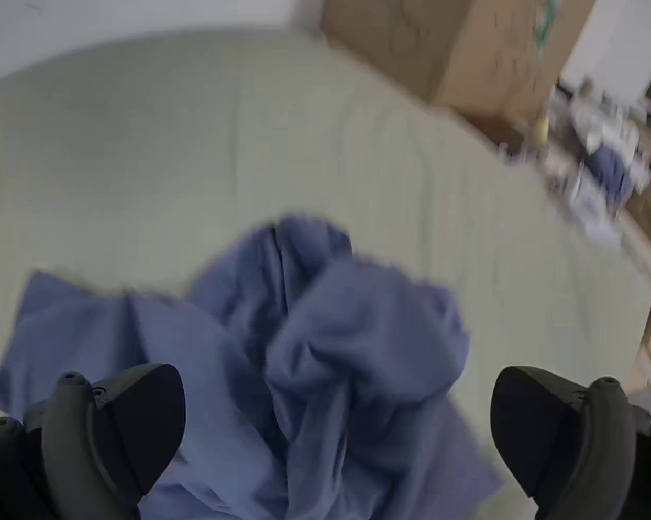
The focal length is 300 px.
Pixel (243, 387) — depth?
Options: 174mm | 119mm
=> 174mm
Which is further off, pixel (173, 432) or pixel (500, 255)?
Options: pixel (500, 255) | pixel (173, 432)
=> pixel (500, 255)
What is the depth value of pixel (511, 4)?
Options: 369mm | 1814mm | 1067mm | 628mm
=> 369mm
